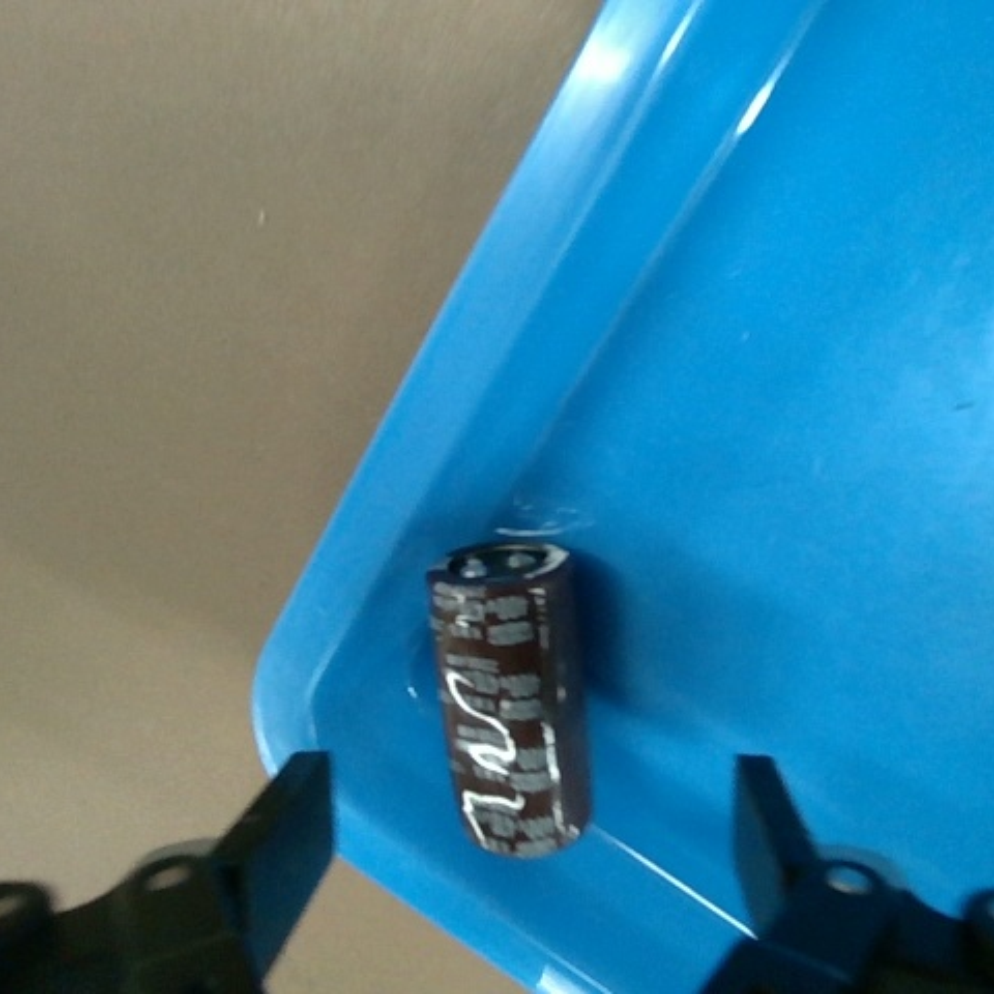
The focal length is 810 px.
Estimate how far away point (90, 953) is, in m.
0.101
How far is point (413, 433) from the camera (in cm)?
14.2
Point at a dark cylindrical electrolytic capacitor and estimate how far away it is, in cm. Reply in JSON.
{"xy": [504, 611], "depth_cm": 14.9}
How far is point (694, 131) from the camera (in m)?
0.133
